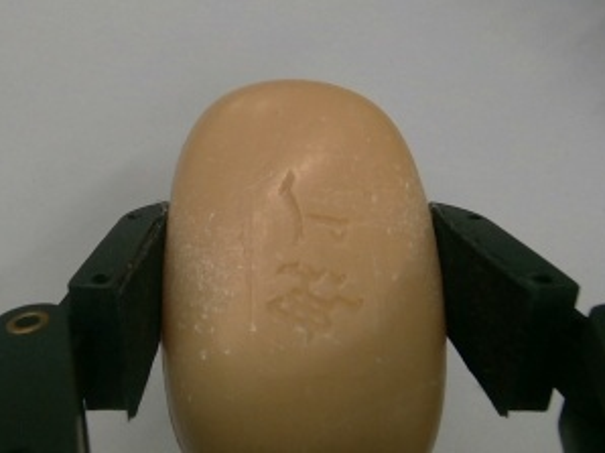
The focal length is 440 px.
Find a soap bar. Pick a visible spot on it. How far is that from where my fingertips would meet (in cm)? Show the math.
Where the fingertips would meet: at (291, 234), depth ≈ 11.2 cm
Soap bar: at (303, 330), depth ≈ 7.2 cm
Forward = object depth − fingertip depth = 7.2 − 11.2 = -4.0 cm
Right of the fingertips ≈ -0.2 cm
Down from the fingertips ≈ 1.3 cm
Straight-line distance = √(forward² + right² + down²) = √((-4.0)² + (-0.2)² + 1.3²) = 4.2 cm
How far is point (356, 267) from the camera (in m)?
0.076
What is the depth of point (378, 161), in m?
0.086
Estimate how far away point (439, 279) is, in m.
0.085
